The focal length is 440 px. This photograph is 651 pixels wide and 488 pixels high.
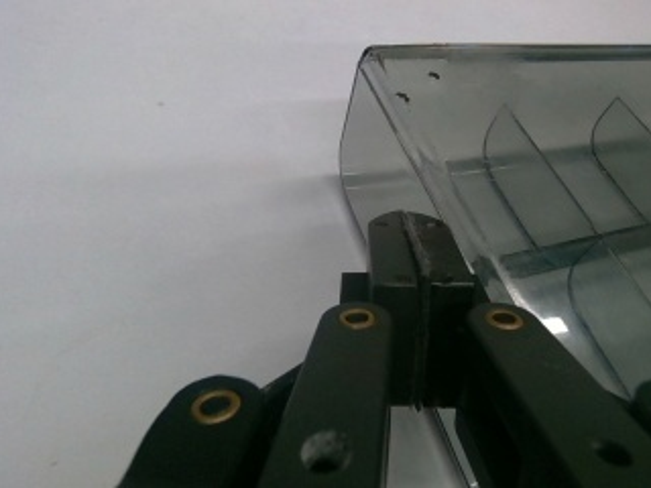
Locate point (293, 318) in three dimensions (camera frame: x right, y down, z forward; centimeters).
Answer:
(-0.9, 2.2, 13.0)

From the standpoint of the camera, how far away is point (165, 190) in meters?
0.15

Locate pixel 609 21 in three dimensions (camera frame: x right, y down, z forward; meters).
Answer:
(0.188, -0.148, 0.277)

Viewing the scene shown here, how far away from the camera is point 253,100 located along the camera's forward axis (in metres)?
0.18

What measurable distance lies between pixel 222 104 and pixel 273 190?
0.150 ft

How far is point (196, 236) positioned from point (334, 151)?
0.06 meters

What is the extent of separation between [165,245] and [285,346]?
4.8 cm

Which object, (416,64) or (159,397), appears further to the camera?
(416,64)

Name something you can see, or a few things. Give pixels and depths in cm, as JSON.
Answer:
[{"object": "box", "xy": [586, 173], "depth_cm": 19.2}]

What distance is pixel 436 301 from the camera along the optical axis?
3.04 inches

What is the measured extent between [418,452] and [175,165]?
117 millimetres

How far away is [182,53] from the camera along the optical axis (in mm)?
186

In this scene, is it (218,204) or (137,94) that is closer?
(218,204)

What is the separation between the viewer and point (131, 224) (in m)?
0.14

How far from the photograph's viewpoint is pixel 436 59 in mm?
135

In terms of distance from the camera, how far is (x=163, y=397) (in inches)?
4.44

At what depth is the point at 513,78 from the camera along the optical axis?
0.510ft
